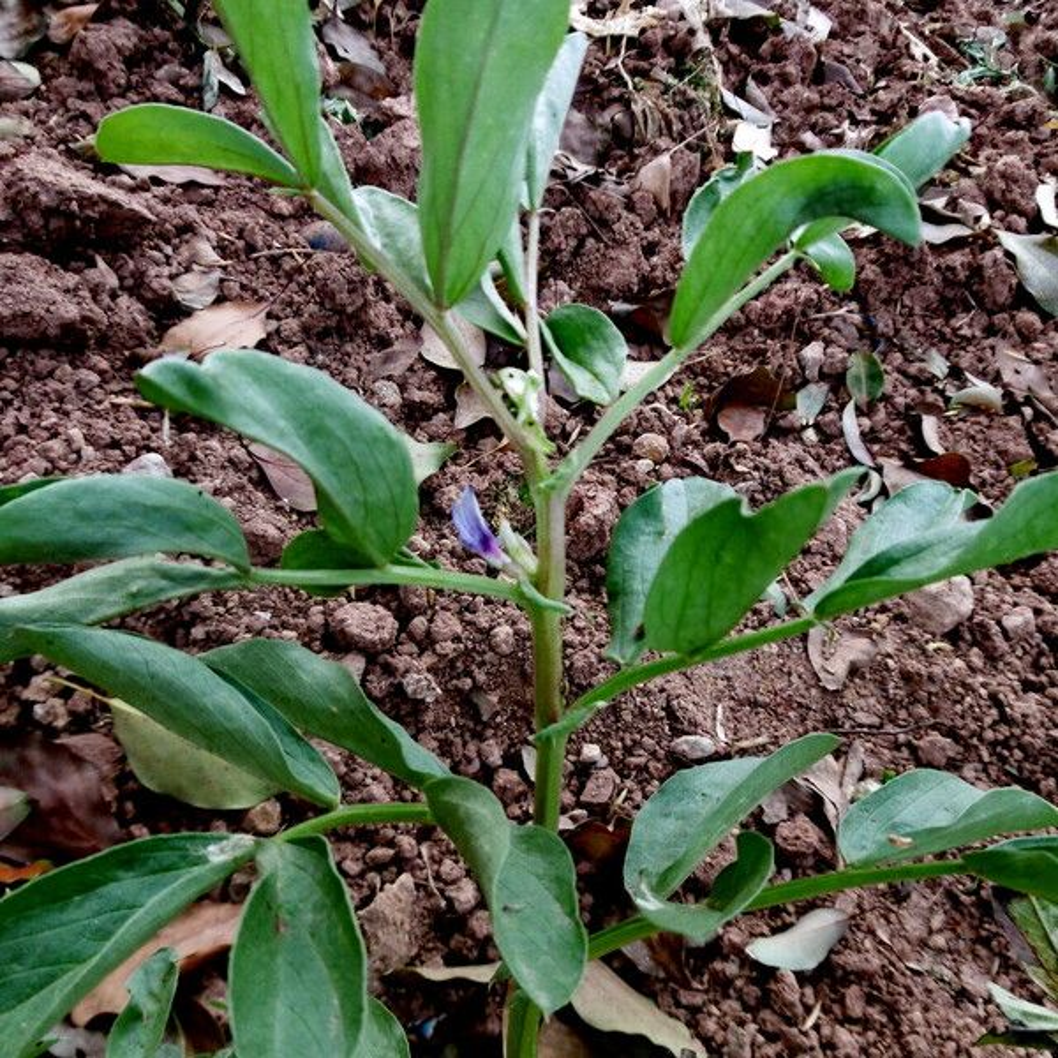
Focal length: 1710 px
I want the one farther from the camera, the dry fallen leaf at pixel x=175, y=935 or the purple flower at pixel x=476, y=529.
the dry fallen leaf
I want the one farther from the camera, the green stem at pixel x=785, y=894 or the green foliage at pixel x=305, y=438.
the green stem
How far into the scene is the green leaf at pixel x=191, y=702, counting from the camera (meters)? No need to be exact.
about 0.35 m
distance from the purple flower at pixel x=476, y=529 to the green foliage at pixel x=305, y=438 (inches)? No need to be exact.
about 3 in
